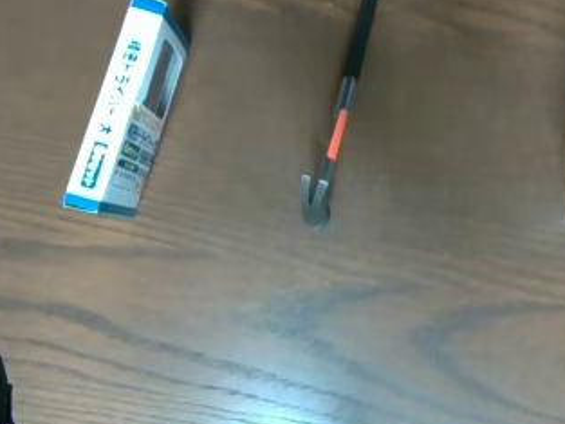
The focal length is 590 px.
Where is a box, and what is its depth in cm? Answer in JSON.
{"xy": [150, 55], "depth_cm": 34.9}
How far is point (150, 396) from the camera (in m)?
0.392
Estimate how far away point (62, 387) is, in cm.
39.4
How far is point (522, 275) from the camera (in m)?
0.398
